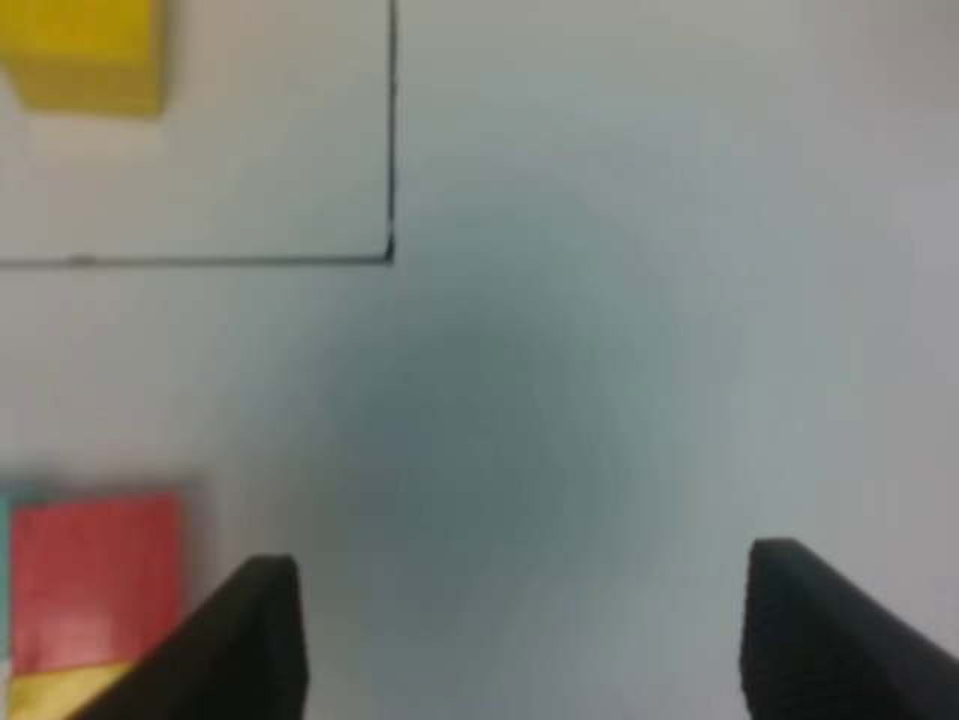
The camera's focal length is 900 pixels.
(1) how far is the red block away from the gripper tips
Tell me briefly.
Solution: Approximately 13.9 centimetres.
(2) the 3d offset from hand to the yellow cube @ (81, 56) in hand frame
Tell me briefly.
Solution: Head 10.3 centimetres to the left, 5.8 centimetres up and 14.3 centimetres forward.
